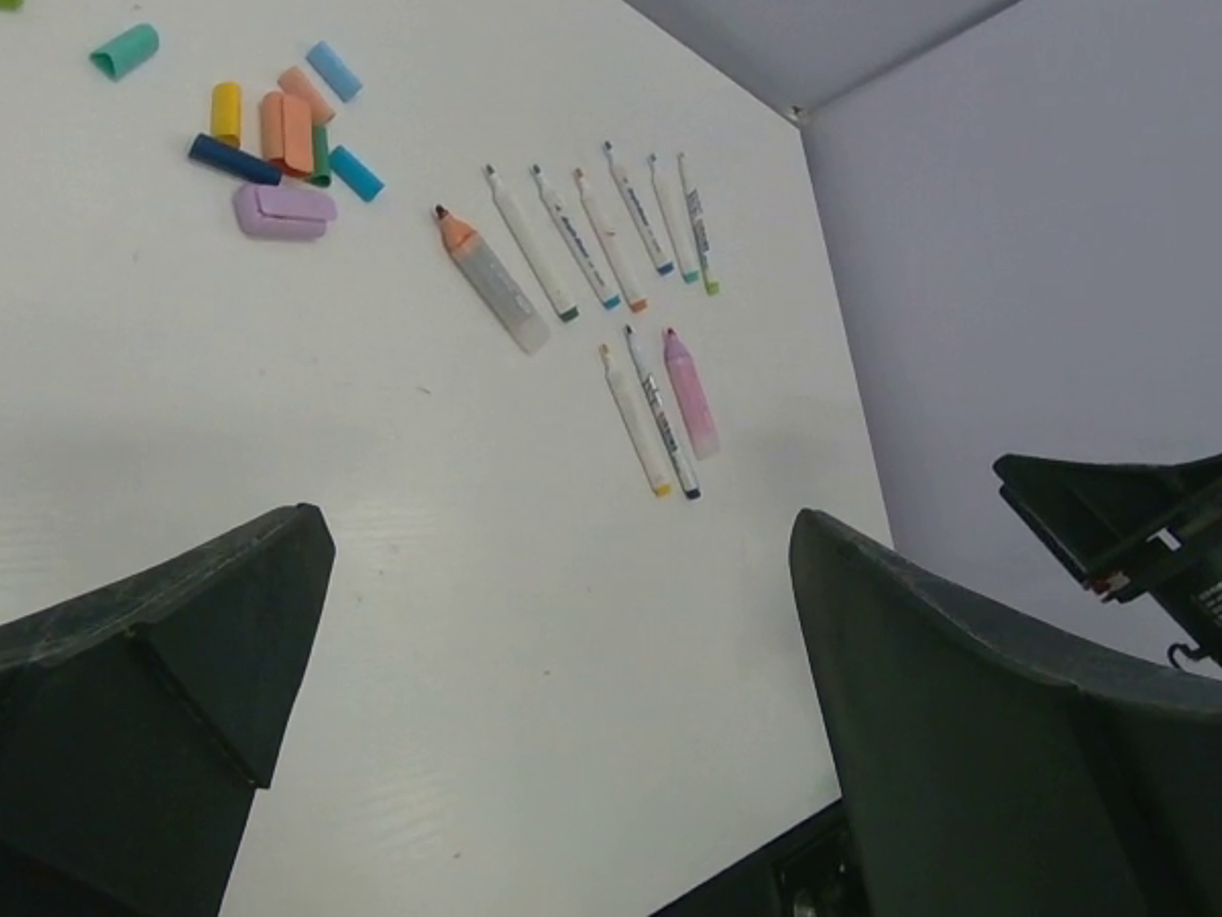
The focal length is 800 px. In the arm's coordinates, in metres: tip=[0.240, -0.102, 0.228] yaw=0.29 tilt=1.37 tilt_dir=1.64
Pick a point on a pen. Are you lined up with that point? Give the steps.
Pen: at (683, 467)
Spot straight below the gripper: (128, 632)
Offset right in the image ≈ 0.344 m
Offset up in the image ≈ 0.155 m
Image right, in the arm's axes = (cos(yaw), sin(yaw)) = (cos(0.29), sin(0.29)) = (0.958, 0.286)
Image up, in the arm's axes = (-sin(yaw), cos(yaw)) = (-0.286, 0.958)
Move = offset right · image right + offset up · image up = 0.344 · (0.958, 0.286) + 0.155 · (-0.286, 0.958) = (0.285, 0.247) m
Goal = tip + move = (0.240, -0.102) + (0.285, 0.247) = (0.525, 0.145) m
Distance to move = √(0.285² + 0.247²) = 0.377 m
Lined up (within 0.02 m)? 0.377 ≥ 0.02, so no
